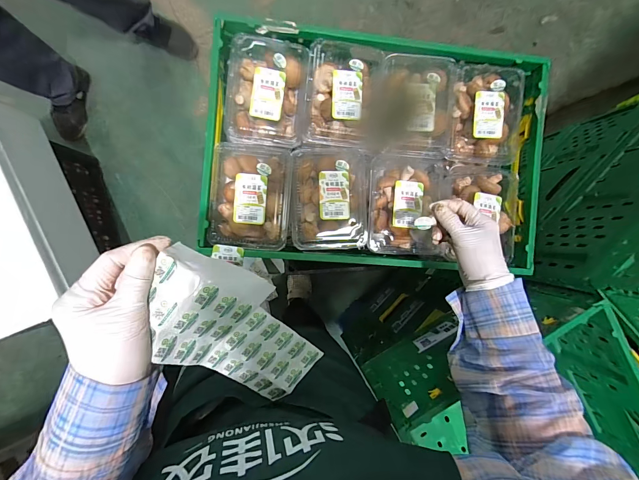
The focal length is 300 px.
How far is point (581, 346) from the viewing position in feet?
2.02

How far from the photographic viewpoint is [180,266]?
0.24m

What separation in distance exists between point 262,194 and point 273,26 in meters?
0.28

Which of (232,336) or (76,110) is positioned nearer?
(232,336)

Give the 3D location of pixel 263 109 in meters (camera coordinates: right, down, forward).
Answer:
(-0.093, -0.216, 0.486)

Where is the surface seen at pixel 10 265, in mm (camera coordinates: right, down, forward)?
(-866, 71, 816)

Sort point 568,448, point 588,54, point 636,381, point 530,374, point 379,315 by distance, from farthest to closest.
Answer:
point 588,54
point 379,315
point 636,381
point 530,374
point 568,448

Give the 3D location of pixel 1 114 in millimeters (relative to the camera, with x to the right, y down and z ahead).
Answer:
(-795, -314, 720)

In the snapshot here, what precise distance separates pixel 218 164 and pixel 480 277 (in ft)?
1.47

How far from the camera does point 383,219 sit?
0.55 m

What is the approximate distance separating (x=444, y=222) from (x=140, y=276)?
352 mm

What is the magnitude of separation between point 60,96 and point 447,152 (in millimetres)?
1318

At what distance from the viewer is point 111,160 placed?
3.888ft

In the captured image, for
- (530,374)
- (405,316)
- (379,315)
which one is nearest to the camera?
(530,374)

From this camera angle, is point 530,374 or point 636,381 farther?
point 636,381

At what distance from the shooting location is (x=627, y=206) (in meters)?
0.56

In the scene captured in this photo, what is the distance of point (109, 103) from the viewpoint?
1.14 metres

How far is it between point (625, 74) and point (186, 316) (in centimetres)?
183.8

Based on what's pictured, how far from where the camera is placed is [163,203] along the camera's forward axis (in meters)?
1.22

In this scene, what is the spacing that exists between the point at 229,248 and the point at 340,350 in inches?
13.60

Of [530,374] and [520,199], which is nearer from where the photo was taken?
[530,374]

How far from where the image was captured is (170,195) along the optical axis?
1.22 meters

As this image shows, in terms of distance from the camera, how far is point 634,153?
25.47 inches
